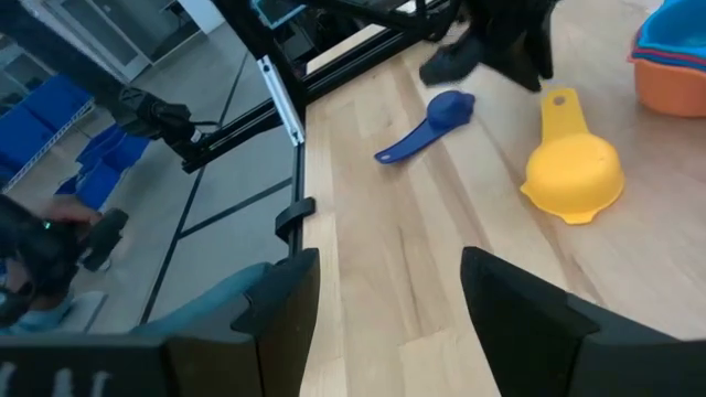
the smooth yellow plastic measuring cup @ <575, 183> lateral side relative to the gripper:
right
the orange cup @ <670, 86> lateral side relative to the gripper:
right
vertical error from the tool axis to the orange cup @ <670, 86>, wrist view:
up 4.4 centimeters
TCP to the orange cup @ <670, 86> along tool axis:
16.7 centimeters
